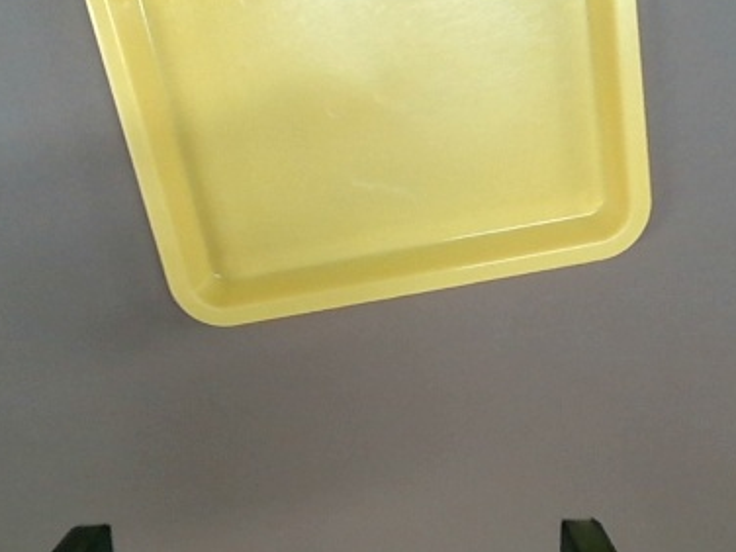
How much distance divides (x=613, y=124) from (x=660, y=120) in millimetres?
38

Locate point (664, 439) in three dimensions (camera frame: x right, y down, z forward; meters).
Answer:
(0.234, 0.129, 0.592)

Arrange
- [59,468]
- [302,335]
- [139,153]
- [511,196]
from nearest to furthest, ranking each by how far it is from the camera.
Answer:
[139,153]
[511,196]
[302,335]
[59,468]

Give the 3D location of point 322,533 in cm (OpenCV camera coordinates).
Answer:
(-3.7, 21.1, 62.7)

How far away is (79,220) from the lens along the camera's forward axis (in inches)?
21.21

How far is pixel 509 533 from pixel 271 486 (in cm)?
20.0

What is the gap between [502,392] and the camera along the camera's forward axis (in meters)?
0.580

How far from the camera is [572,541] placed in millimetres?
141

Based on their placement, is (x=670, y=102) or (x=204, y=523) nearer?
(x=670, y=102)

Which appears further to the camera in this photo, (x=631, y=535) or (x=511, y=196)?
(x=631, y=535)

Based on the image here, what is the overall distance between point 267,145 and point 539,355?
0.829 feet

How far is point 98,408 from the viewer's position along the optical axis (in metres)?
0.590

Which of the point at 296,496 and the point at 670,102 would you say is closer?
the point at 670,102

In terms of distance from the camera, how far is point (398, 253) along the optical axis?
542 mm

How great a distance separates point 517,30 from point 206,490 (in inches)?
16.60

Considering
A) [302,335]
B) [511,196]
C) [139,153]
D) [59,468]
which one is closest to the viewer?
[139,153]

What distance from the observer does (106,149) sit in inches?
20.53

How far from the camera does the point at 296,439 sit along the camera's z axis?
59.7 centimetres

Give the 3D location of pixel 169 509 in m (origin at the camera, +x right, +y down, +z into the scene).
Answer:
(-0.161, 0.189, 0.621)

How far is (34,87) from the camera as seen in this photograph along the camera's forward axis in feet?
1.666

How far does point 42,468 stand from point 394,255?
332 mm

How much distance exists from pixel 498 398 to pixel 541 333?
62 mm

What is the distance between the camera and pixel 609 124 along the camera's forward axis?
50.0 centimetres
